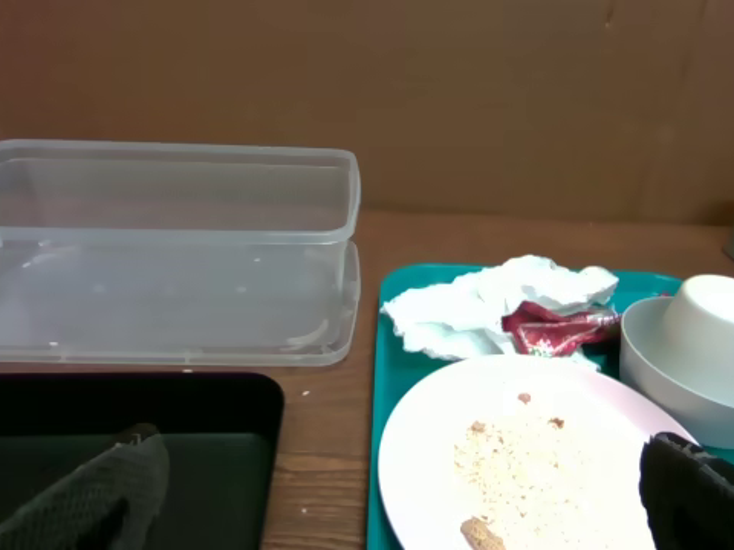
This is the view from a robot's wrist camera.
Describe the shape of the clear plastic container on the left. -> It is a rectangular box with rounded corners.
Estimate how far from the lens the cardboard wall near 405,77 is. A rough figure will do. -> 53 centimetres.
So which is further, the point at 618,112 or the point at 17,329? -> The point at 618,112.
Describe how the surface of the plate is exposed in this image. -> Very bright, nearly overexposed
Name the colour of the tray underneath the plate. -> Teal green
